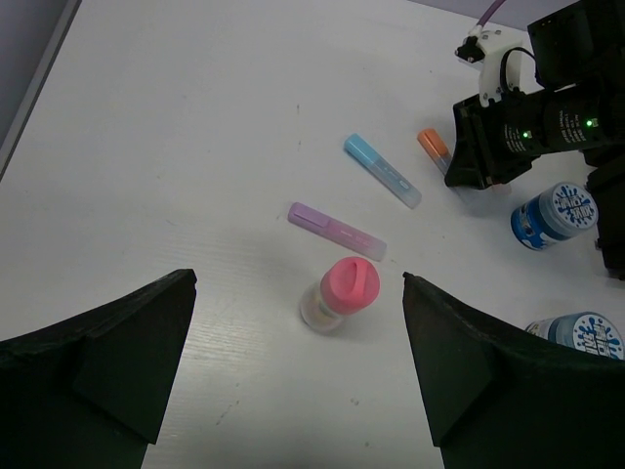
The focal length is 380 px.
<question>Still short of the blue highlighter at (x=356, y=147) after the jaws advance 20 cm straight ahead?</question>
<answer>yep</answer>
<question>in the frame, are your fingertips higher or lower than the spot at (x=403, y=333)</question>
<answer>higher</answer>
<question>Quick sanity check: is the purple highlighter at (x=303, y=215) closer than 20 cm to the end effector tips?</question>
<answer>nope</answer>
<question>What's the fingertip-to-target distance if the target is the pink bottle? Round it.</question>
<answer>around 15 cm</answer>
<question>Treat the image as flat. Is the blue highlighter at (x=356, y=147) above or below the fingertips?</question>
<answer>above</answer>
